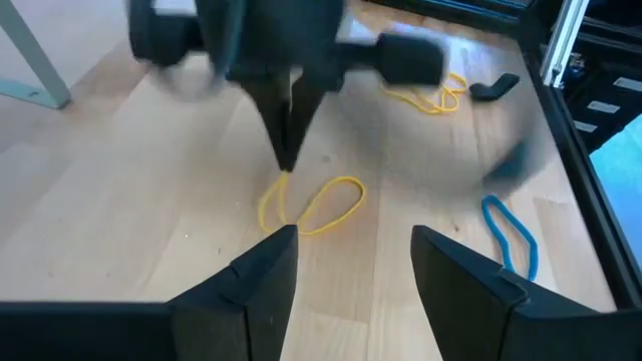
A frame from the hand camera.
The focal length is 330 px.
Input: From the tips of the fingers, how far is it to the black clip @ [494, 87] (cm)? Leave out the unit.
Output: 33.9
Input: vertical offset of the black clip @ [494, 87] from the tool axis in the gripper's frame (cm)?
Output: up: 3.3
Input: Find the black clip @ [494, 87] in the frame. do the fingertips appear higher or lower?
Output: lower
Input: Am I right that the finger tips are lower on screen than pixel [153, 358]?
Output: no
